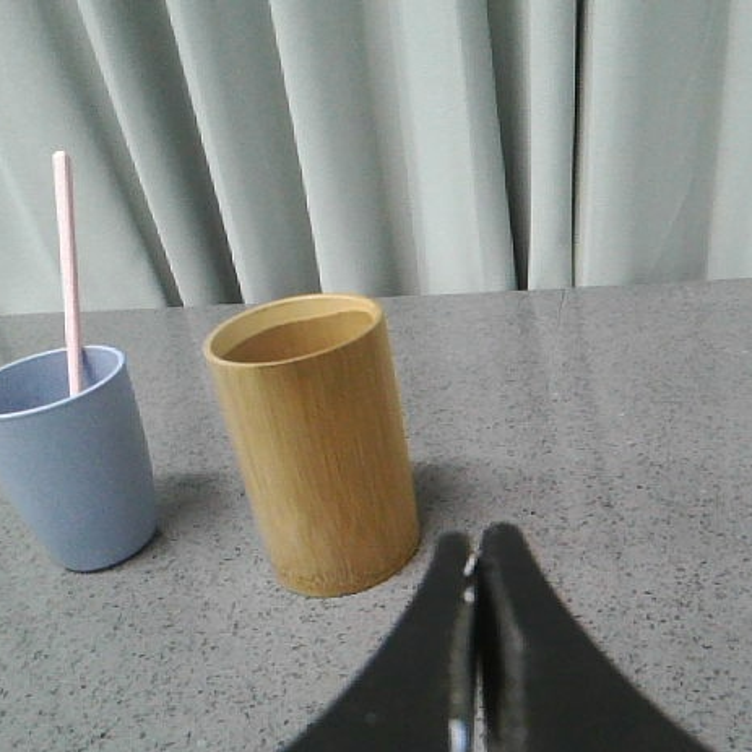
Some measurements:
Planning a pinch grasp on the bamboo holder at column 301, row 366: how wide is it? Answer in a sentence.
A gripper closing on the bamboo holder at column 301, row 366 needs an opening of about 3.0 inches.
